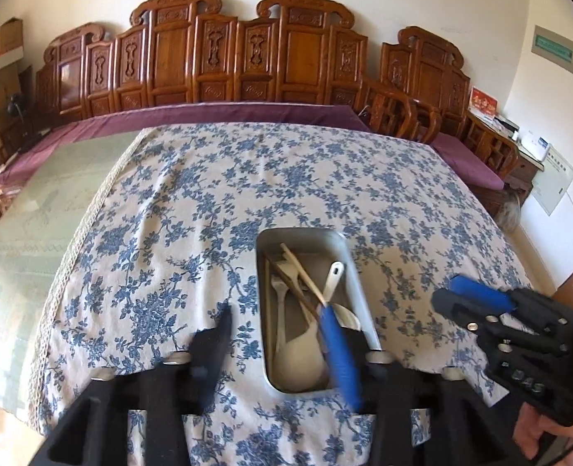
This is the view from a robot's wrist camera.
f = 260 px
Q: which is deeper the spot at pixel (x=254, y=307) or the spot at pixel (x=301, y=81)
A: spot at pixel (x=301, y=81)
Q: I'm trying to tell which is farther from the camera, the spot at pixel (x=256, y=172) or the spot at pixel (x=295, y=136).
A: spot at pixel (x=295, y=136)
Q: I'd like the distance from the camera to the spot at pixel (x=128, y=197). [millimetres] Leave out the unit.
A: 428
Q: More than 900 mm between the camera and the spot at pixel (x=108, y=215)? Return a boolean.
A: False
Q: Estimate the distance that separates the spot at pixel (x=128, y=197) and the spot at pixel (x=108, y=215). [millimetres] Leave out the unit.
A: 56
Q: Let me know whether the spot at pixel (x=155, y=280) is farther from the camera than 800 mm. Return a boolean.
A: False
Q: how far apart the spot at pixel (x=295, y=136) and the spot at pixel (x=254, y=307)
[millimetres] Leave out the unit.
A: 510
